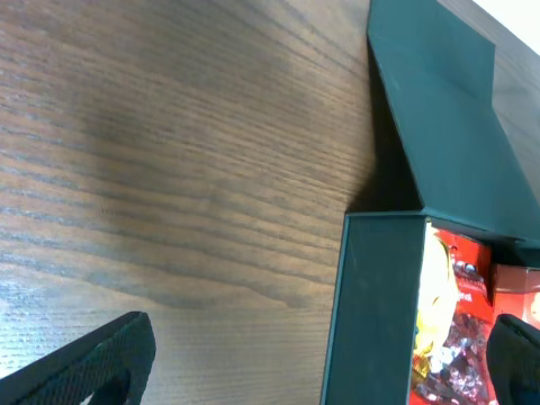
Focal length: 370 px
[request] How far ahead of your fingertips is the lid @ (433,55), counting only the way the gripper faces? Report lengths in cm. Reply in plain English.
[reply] The lid @ (433,55): 33.4 centimeters.
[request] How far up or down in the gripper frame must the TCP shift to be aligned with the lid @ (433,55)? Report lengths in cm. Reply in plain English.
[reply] It's 4.4 centimeters up.
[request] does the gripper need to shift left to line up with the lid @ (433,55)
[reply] no
